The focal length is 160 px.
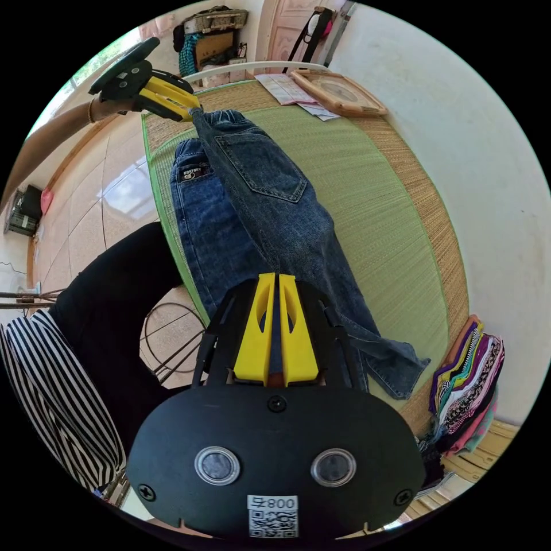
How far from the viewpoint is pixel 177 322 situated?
2.714 ft

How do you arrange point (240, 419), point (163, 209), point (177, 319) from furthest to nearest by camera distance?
point (177, 319), point (163, 209), point (240, 419)

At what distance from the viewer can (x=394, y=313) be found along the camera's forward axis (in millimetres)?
417

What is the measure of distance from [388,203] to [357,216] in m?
0.164

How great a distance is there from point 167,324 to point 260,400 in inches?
41.19

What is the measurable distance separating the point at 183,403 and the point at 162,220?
0.402 metres

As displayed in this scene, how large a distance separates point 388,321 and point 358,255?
0.750 ft

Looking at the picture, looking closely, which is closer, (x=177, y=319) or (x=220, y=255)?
(x=220, y=255)

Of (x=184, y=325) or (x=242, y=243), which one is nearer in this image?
(x=242, y=243)

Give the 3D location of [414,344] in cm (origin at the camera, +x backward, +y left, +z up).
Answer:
(-42.3, -49.6, -22.6)

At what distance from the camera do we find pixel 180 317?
82.9 centimetres

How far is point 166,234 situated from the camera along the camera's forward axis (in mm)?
314

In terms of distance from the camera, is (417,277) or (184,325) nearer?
(417,277)

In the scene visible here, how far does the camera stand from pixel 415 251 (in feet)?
1.427

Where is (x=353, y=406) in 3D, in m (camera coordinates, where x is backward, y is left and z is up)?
(-0.043, -0.027, -0.045)

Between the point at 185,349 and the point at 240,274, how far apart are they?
80.2 cm

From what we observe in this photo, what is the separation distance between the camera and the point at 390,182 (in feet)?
1.409

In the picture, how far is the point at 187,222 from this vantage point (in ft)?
1.049

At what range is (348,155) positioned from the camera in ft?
1.354

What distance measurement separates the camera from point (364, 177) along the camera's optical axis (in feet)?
1.368

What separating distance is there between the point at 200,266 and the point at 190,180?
0.226m

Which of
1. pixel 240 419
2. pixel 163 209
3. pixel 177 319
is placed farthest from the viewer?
pixel 177 319

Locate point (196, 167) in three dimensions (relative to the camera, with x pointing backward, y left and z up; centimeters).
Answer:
(-32.4, 21.3, 29.6)
